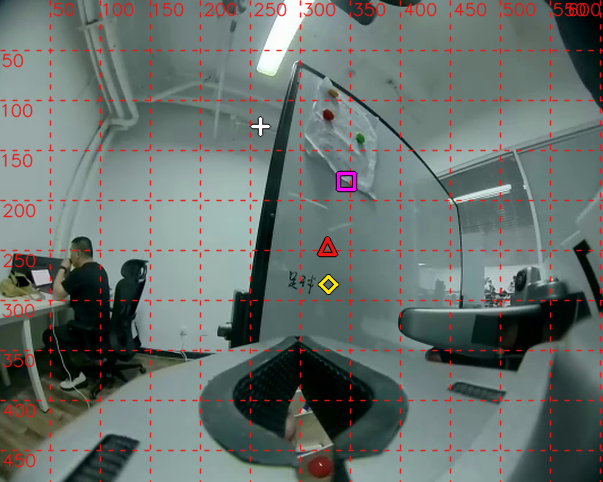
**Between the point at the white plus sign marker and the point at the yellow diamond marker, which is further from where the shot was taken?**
the point at the white plus sign marker

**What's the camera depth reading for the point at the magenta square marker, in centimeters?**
roughly 33.8 centimeters

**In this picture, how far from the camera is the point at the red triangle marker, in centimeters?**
roughly 29.1 centimeters

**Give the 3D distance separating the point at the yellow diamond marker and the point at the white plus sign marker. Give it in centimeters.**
roughly 280.1 centimeters

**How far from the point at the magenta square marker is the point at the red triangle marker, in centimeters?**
roughly 14.7 centimeters

